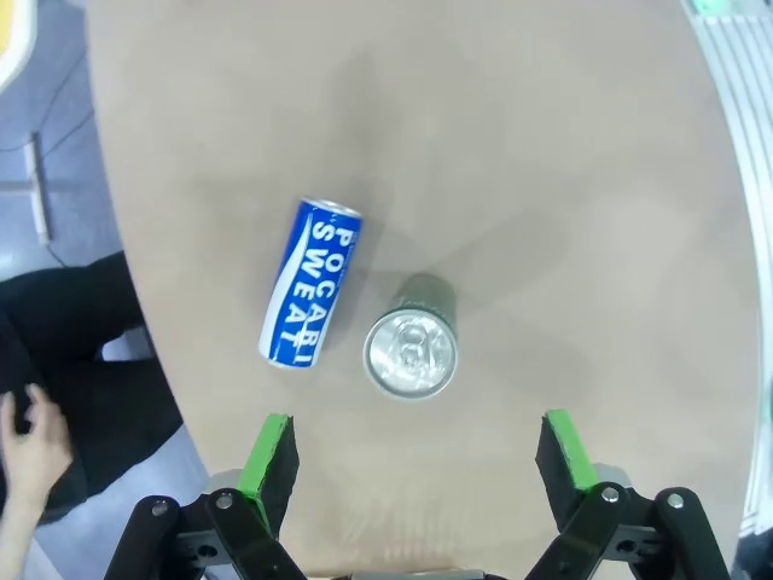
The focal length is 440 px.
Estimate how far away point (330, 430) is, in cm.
40.0
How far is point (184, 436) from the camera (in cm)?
149.1
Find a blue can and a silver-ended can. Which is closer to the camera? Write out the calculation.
Blue can: at (326, 228), depth ≈ 31.4 cm
Silver-ended can: at (412, 349), depth ≈ 23.8 cm
Depths: 23.8 < 31.4
Closer to the camera: silver-ended can
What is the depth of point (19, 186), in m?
1.29
